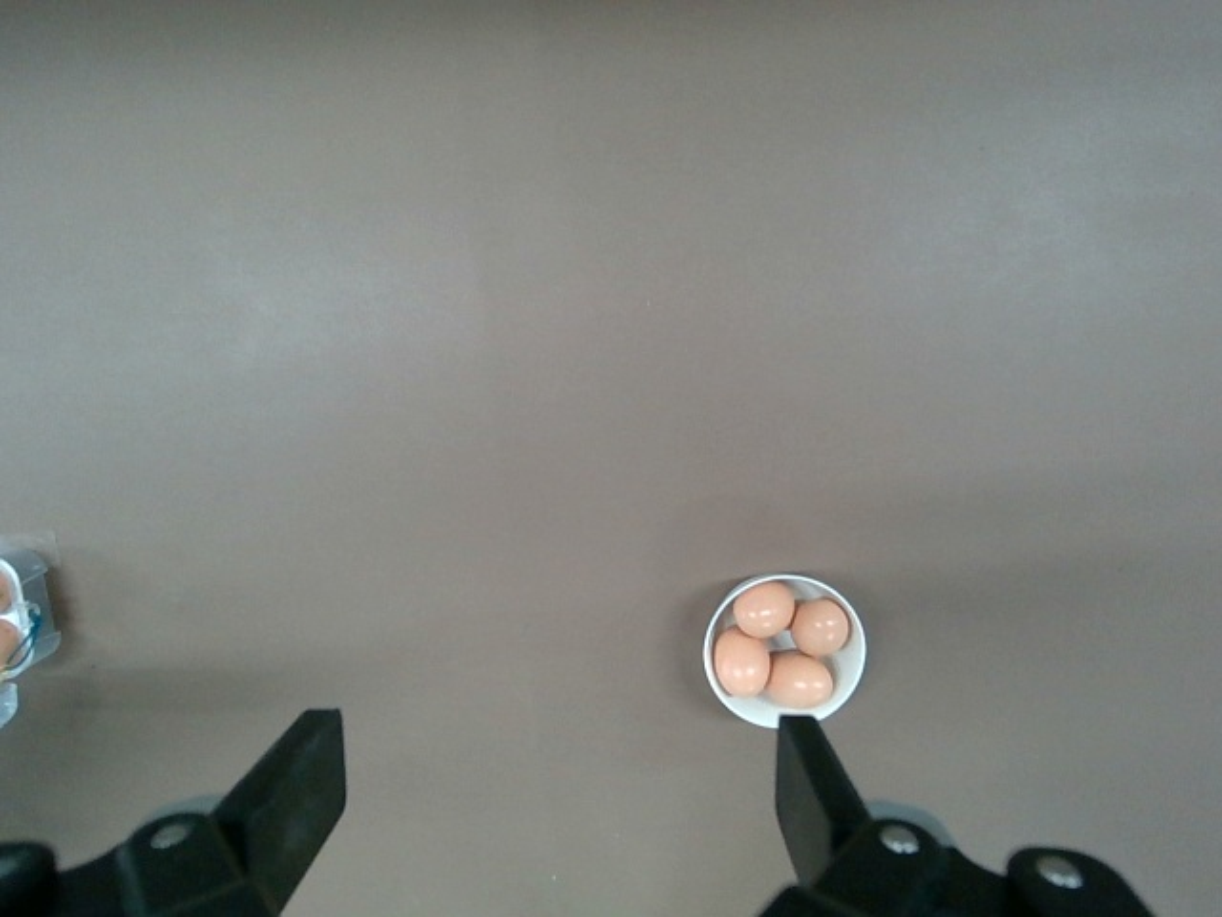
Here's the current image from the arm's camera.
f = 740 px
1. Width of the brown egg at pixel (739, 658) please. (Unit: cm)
Just about 3.9 centimeters.
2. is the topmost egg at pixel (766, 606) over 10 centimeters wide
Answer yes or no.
No
